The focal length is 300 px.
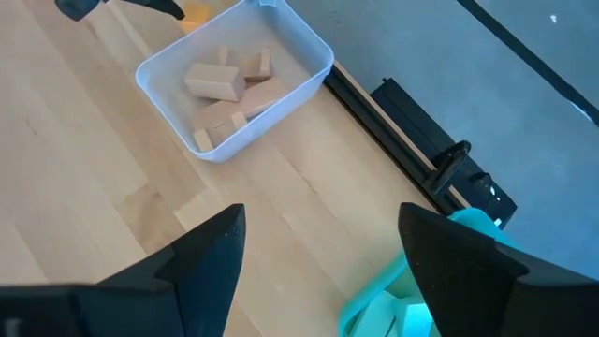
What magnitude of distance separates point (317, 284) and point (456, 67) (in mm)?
1366

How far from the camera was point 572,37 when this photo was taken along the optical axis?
1420 mm

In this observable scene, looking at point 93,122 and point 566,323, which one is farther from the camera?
point 93,122

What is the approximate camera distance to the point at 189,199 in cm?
34.7

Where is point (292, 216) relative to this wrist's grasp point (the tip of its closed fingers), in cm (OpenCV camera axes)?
(-1.5, 3.6, 23.9)

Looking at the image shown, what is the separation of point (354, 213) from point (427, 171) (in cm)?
9.6

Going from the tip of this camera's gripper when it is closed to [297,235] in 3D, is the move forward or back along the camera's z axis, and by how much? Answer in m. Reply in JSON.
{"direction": "forward", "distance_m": 0.234}

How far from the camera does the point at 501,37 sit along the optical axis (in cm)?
140.2

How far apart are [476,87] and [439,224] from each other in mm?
1507

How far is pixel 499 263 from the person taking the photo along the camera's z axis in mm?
65

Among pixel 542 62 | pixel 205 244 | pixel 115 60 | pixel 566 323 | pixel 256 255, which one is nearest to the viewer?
pixel 566 323

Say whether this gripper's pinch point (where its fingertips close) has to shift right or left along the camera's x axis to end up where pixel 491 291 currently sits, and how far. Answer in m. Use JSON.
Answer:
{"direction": "right", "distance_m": 0.033}

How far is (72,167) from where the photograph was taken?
0.349 meters

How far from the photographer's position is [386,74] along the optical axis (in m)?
1.339

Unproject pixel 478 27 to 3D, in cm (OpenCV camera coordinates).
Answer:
(85.5, -66.1, 140.8)

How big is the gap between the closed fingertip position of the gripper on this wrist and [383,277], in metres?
0.243

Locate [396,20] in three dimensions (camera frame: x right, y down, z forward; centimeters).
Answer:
(46.4, -68.9, 139.8)

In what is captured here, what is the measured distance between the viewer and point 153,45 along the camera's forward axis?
0.394 meters

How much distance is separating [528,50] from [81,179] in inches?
69.93

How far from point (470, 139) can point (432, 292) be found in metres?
1.386

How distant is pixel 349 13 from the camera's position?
55.03 inches

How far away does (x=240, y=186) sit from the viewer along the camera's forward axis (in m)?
0.353

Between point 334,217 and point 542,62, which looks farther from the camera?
point 542,62

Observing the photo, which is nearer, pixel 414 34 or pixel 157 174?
pixel 157 174

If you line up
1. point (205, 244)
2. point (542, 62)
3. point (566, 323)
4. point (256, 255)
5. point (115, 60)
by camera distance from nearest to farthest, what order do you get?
point (566, 323)
point (205, 244)
point (256, 255)
point (115, 60)
point (542, 62)

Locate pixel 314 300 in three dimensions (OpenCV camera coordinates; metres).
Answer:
(0.020, 0.141, 0.326)

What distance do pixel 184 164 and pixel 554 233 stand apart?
57.01 inches
